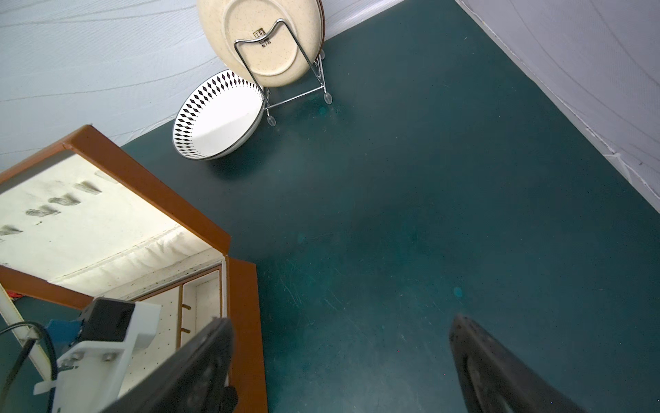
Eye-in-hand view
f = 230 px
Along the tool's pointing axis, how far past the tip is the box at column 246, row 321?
Looks like 13.0 centimetres.
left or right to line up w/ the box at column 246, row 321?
Confirmed: left.
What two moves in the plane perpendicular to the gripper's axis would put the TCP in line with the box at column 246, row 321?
Move the gripper 11.5 centimetres to the left and 16.4 centimetres down.
